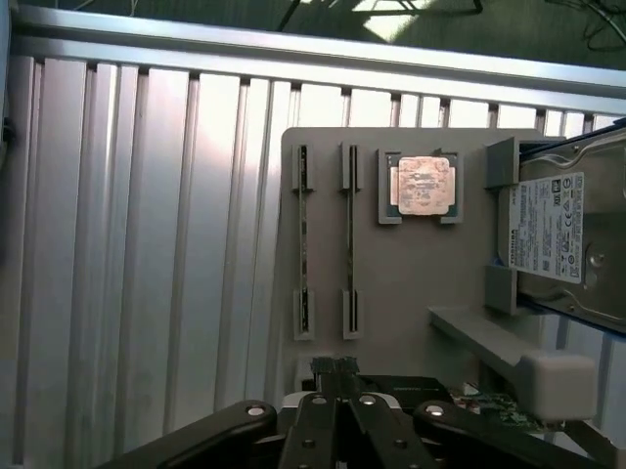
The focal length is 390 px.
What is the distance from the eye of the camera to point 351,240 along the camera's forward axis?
290 millimetres

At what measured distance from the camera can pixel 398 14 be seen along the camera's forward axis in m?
1.143

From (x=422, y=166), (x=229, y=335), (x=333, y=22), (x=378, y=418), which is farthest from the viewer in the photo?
(x=333, y=22)

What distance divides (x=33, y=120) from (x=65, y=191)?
0.060m

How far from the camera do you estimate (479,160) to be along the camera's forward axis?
1.000 feet

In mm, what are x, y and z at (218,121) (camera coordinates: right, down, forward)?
(-74, -93, 303)

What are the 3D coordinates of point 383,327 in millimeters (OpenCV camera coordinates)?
(57, 71, 306)

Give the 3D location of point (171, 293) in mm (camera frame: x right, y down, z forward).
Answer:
(-112, 43, 306)

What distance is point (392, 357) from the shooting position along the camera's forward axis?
307 millimetres

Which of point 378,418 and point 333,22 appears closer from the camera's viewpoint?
point 378,418

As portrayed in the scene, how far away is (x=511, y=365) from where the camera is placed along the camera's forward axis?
191 millimetres

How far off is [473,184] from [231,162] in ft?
0.634

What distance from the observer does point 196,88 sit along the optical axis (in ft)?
1.003

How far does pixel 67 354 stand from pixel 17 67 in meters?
0.229

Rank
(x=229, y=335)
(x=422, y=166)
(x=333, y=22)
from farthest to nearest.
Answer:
(x=333, y=22), (x=229, y=335), (x=422, y=166)

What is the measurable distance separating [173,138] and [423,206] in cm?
20.1

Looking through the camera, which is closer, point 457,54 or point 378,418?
point 378,418

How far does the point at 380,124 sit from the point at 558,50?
3.949 feet

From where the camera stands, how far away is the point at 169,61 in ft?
0.986

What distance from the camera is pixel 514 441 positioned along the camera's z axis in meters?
0.085

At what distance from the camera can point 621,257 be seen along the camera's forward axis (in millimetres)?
185

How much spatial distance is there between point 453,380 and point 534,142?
19.2cm

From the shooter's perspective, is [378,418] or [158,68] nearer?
[378,418]
